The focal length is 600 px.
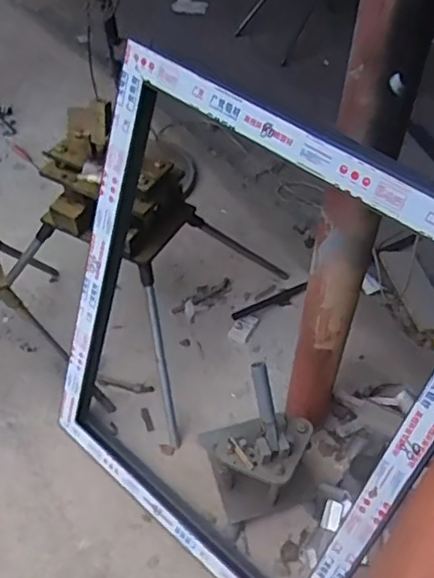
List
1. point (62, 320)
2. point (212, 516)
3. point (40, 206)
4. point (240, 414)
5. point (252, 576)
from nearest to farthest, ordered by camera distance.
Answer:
point (252, 576)
point (212, 516)
point (240, 414)
point (62, 320)
point (40, 206)

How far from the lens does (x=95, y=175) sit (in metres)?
1.394

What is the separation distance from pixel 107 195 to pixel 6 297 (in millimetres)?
429

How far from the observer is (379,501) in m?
0.994

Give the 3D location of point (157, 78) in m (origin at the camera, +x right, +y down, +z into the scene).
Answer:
(-0.105, -0.374, 1.079)

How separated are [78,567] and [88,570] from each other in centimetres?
2.3

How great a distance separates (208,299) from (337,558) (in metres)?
1.045

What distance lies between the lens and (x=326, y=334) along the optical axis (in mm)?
1300

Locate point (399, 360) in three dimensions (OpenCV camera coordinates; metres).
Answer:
(0.566, 0.223, 1.814)

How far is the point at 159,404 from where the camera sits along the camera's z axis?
165.5 cm

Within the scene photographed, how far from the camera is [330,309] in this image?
1257 millimetres

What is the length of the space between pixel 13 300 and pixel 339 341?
2.591 feet

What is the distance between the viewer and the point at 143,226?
1.472 metres

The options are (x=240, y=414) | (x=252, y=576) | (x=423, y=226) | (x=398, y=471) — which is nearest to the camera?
(x=423, y=226)

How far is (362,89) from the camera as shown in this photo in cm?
86.0

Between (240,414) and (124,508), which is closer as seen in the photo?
(124,508)

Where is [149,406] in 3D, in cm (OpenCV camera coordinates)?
(-18.8, 32.8, 166.3)

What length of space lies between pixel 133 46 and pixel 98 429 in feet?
3.195

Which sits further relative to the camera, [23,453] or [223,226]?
[223,226]

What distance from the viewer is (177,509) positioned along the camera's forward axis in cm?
143.5

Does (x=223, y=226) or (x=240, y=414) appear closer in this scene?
(x=240, y=414)

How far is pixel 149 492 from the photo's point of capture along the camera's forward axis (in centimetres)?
143.8

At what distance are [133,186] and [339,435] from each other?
2.863ft
